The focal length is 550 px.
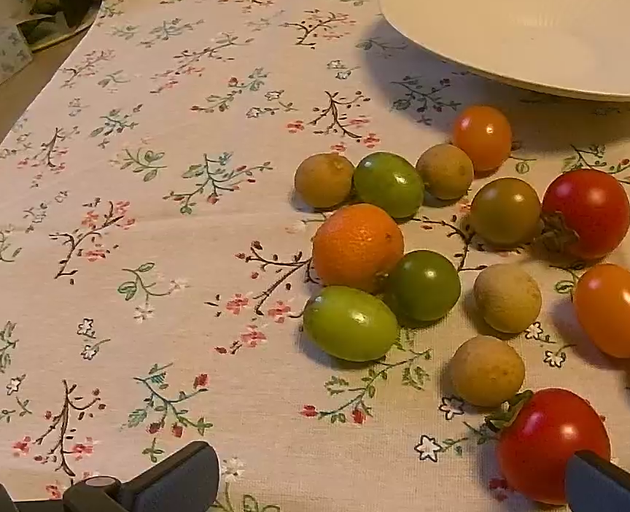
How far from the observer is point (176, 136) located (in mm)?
317

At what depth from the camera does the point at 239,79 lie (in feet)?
1.126

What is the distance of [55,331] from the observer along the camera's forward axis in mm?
241

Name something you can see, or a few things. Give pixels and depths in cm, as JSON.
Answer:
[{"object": "desk", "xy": [44, 265], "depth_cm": 26.9}, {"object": "white plate", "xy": [547, 21], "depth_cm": 33.3}]

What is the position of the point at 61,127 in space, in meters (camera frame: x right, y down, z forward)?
(-0.185, -0.097, 0.357)

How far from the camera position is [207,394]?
0.676 feet

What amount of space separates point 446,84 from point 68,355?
0.822 feet

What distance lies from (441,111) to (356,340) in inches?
6.34

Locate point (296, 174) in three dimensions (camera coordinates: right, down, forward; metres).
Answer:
(-0.009, -0.038, 0.252)

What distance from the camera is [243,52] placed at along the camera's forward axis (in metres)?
0.365

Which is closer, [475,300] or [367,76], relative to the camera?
[475,300]

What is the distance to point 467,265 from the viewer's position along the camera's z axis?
225mm

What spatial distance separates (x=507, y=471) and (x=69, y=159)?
1.024ft

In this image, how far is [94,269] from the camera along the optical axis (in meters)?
0.261

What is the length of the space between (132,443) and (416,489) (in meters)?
0.111

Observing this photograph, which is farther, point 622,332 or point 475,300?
point 475,300

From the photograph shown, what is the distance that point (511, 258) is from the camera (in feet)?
0.735

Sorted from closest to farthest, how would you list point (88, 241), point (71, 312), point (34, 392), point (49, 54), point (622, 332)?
point (622, 332) < point (34, 392) < point (71, 312) < point (88, 241) < point (49, 54)
